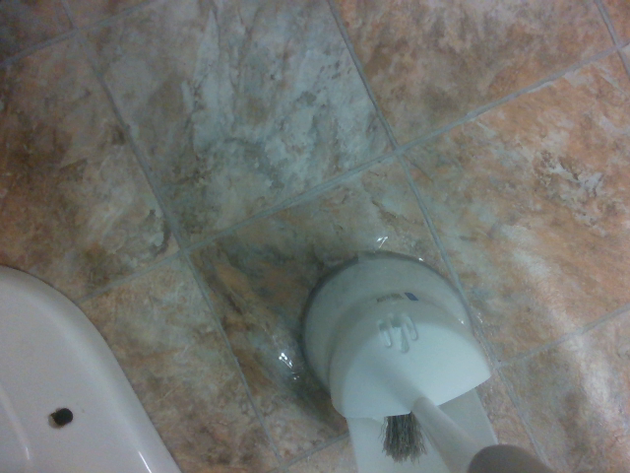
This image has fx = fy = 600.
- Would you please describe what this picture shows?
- The picture looks down at a tiled floor with a brush in a white holder and the edge of a glossy white fixture at the lower left.
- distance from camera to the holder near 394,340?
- Around 332mm.
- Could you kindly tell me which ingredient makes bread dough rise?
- Usually yeast.
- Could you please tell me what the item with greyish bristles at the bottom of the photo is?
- A brush, likely a toilet brush.
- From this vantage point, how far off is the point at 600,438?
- That's 493mm.
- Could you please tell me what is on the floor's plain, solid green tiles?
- The tiles are actually mottled brown and grey.
